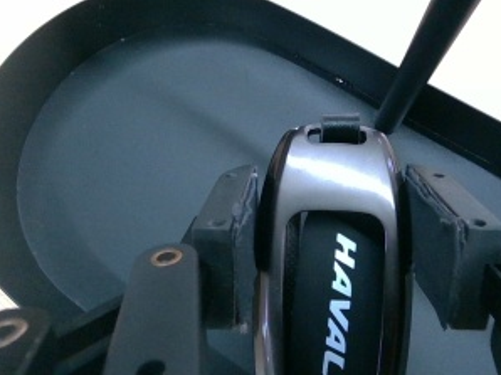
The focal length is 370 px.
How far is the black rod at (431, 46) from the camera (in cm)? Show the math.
True size ≈ 1.1 cm
Edge pixels: (415, 36), (444, 55)
Size in pixels = √((444 − 415)² + (55 − 36)²) = 35 px
Distance from the camera = focal length × true size / size in pixels = 370 × 1.1 / 35 = 11.6 cm
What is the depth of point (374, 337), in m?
0.081
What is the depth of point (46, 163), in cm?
16.9
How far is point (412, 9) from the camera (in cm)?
20.2
